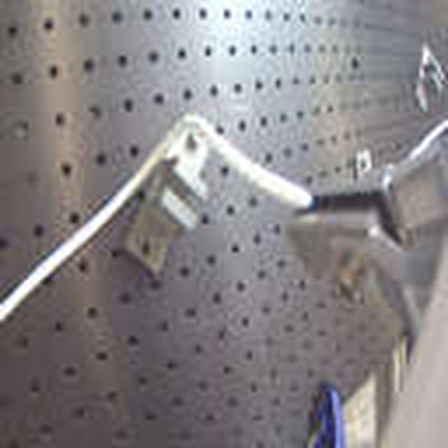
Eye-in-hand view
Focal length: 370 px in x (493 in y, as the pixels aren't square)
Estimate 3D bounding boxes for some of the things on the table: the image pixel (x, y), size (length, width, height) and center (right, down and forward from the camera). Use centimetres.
1. metal bracket: [162, 215]; [8.1, 3.4, 2.9]; [-3.3, -1.4, 25.2] cm

